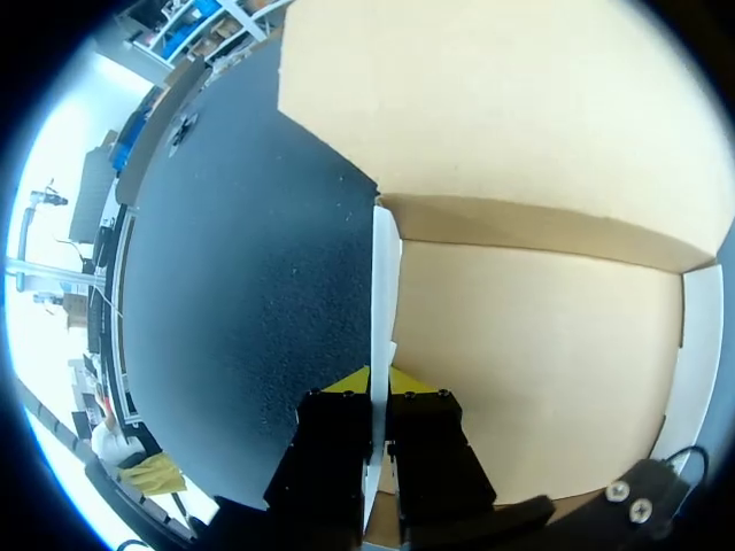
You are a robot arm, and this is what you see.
Find out if the spot at pixel (241,147) is farther than 10 centimeters from the camera
Yep
From this vantage point, how far off is the spot at pixel (231,416)?
14.0 centimeters
Range to the spot at pixel (250,352)?
13.7 centimeters
When you look at this photo, can you tell me which of the two, the spot at pixel (323,358) or the spot at pixel (230,278), is positioned farther away from the camera that took it?
The spot at pixel (230,278)
In three-dimensional space, how far apart are the spot at pixel (250,352) and the spot at pixel (232,418)?
6.5 centimeters
Checking: how far is the spot at pixel (185,300) from my camera right now?
17.4 centimeters
